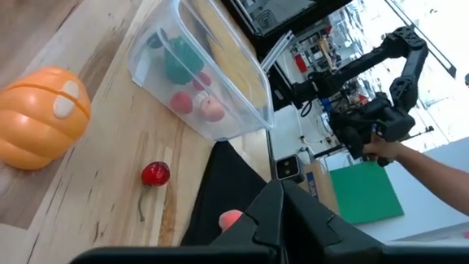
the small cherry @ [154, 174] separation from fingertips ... 0.150 m
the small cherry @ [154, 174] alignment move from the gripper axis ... left: 0.100 m, then down: 0.041 m
